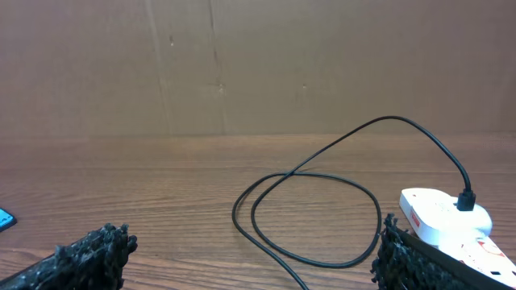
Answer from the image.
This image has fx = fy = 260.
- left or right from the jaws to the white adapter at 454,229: Right.
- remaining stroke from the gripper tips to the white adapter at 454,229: 5.3 in.
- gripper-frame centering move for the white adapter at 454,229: 7.9 in to the right, 4.7 in down.
